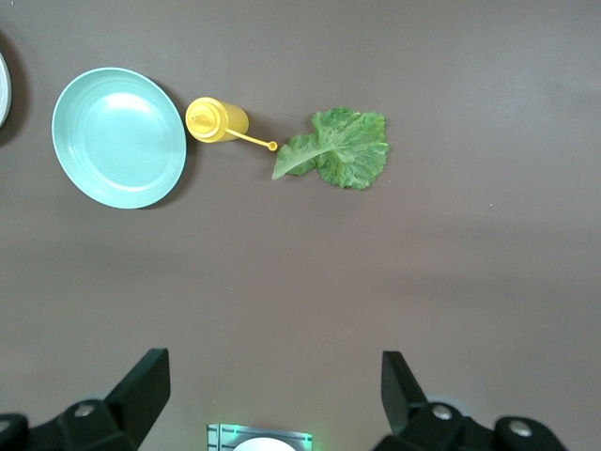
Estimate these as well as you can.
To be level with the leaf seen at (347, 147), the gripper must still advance three hundred sixty-nine millimetres.
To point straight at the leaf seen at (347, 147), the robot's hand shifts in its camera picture up.
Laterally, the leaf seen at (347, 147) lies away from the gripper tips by seventy-eight millimetres right.
